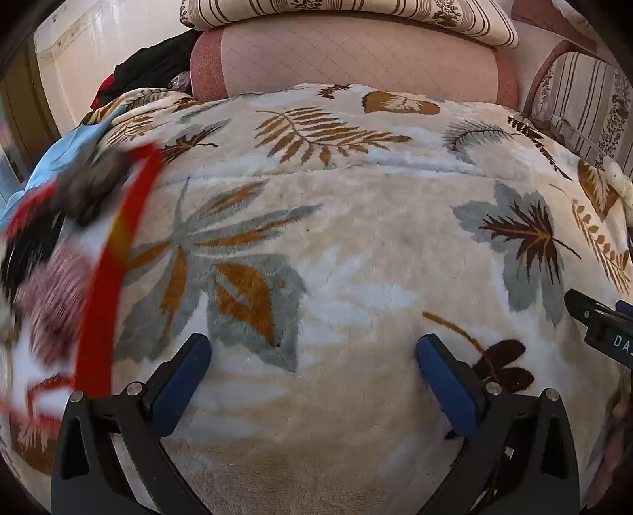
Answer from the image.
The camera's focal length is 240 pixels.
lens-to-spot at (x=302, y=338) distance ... 0.108 metres
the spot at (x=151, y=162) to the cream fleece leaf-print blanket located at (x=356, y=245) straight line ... 0.208 metres
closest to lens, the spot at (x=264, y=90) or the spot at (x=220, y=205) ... the spot at (x=220, y=205)
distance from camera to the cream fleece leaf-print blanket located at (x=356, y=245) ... 0.139 metres
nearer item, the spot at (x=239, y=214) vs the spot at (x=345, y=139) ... the spot at (x=239, y=214)
